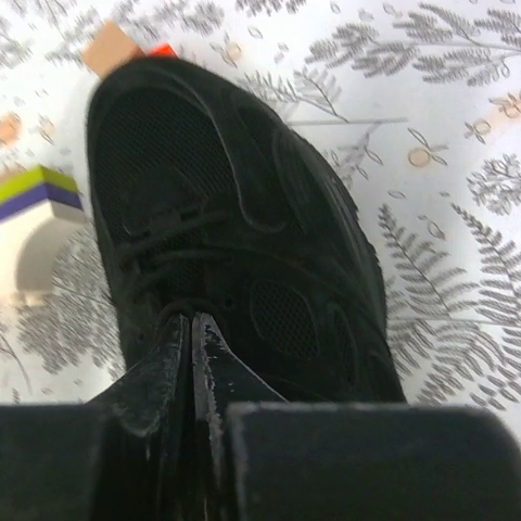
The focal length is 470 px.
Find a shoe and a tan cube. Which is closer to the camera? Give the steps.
Shoe: at (232, 243), depth: about 16.1 cm
Tan cube: at (111, 49), depth: about 23.8 cm
Comparison: 16.1 < 23.8
Closer: shoe
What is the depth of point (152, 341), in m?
0.158
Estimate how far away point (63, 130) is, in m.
0.276
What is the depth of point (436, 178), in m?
0.207
